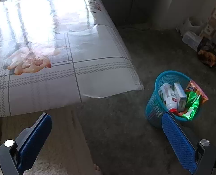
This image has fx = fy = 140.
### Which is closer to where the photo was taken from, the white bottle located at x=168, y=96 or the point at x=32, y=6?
point at x=32, y=6

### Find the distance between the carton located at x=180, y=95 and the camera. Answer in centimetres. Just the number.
52.2

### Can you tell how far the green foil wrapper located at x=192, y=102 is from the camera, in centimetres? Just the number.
52.3

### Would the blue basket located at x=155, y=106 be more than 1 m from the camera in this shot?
no

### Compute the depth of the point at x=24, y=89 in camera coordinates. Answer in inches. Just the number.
6.3

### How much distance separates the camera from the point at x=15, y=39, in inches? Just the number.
8.3

